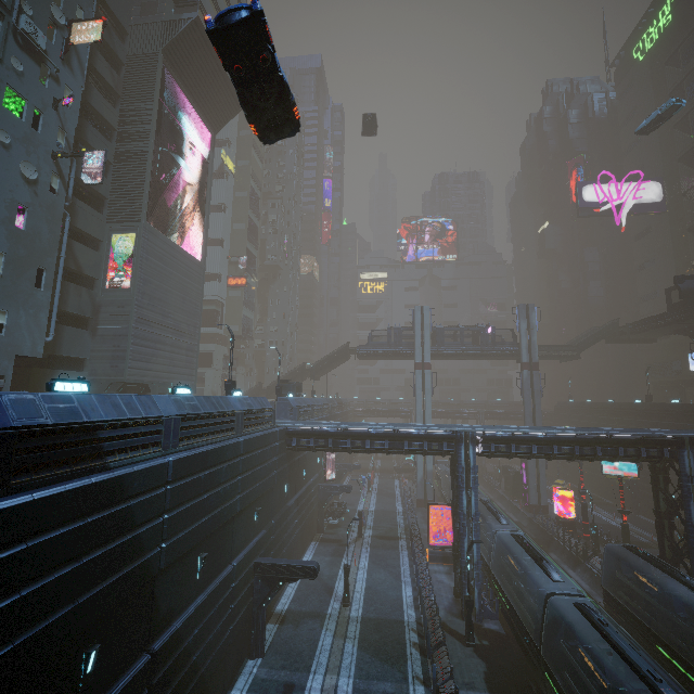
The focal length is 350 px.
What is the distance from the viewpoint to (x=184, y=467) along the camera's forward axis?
12.9 m

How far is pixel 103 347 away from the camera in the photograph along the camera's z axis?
25.3 metres

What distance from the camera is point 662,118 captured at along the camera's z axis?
3594 cm

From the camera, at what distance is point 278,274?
252 ft

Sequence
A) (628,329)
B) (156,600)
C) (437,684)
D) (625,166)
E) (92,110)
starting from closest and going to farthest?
1. (156,600)
2. (437,684)
3. (92,110)
4. (628,329)
5. (625,166)

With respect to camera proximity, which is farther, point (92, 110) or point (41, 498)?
point (92, 110)

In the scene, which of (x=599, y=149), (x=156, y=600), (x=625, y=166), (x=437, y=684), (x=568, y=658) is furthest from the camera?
(x=599, y=149)

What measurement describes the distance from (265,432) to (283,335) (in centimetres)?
5428

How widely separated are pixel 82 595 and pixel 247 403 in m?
12.2

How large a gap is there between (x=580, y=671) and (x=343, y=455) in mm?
45485

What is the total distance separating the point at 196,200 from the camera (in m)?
39.6

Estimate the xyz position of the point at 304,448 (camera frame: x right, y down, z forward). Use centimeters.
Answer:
(-313, 741, 2536)

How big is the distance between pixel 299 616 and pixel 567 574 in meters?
23.0

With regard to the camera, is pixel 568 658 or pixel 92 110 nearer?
pixel 568 658

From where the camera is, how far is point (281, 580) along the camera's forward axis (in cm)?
1934

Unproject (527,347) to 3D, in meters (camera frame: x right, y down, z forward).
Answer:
(24.28, 0.07, 46.66)

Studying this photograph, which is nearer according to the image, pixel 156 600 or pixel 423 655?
pixel 156 600

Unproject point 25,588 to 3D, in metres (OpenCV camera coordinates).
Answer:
(-6.76, 5.07, 7.30)

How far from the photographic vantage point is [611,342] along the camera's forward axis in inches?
1975

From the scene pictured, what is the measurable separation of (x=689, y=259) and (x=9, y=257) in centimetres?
8076

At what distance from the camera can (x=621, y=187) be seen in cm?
5997

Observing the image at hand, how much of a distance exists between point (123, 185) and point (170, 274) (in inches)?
289

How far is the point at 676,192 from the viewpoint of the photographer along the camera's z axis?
56.9m
